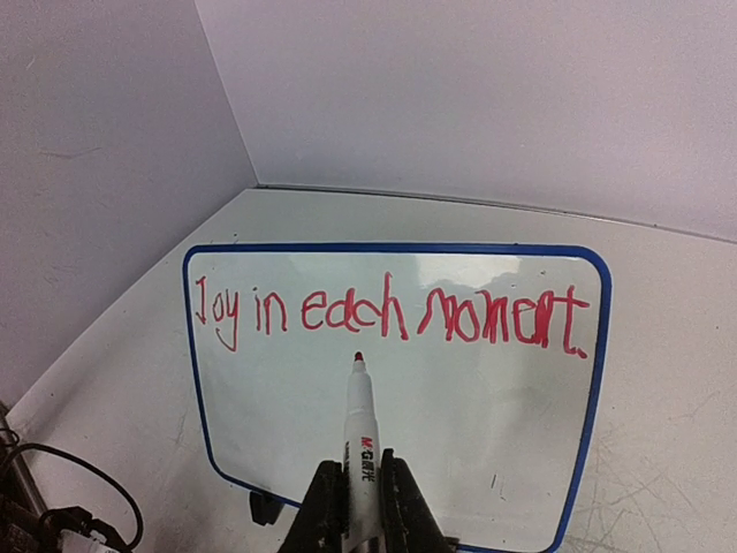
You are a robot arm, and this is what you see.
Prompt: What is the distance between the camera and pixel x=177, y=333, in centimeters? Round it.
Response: That's 53 centimeters.

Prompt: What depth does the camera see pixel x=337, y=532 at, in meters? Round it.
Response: Roughly 0.07 meters from the viewpoint.

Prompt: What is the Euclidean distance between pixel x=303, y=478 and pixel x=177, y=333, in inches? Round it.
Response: About 13 inches.

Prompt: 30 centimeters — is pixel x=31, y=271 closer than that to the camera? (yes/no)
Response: No.

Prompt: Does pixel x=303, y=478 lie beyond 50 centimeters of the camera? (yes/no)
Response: No.

